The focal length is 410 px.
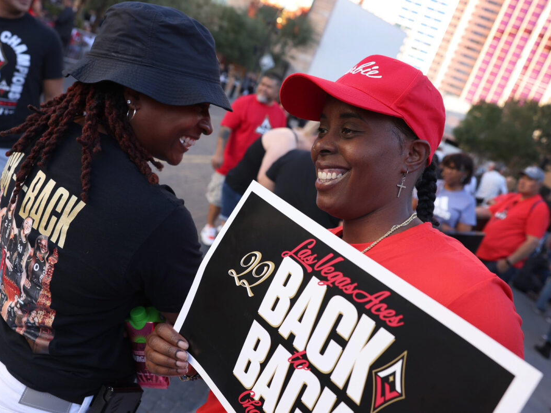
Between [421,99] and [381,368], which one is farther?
[421,99]

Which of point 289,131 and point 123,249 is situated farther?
point 289,131

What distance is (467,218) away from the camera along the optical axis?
4.26 m

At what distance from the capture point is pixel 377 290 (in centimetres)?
90

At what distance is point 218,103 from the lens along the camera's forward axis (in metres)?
1.36

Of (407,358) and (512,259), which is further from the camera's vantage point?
(512,259)

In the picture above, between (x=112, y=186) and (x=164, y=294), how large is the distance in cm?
37

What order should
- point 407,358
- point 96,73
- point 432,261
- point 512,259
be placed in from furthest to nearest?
point 512,259, point 96,73, point 432,261, point 407,358

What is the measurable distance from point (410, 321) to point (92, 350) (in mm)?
1005

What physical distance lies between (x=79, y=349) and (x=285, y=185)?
149cm

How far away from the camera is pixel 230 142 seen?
5.19 m

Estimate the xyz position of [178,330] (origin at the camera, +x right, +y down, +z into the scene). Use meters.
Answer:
(-0.29, 0.37, 1.22)

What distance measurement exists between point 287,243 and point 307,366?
0.99 feet

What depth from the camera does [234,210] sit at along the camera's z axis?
124cm

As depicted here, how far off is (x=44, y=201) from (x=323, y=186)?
2.82ft

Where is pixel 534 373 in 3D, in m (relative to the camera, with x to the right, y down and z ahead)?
(0.43, 0.28, 0.68)

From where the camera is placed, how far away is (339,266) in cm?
97

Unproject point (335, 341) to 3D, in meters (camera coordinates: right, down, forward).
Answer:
(0.14, 0.31, 0.93)

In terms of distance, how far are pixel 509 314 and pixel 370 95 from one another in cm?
68

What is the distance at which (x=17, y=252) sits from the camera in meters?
1.32

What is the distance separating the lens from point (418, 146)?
1238 millimetres

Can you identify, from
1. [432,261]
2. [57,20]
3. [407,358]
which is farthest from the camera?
[57,20]

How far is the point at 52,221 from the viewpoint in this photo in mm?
1250
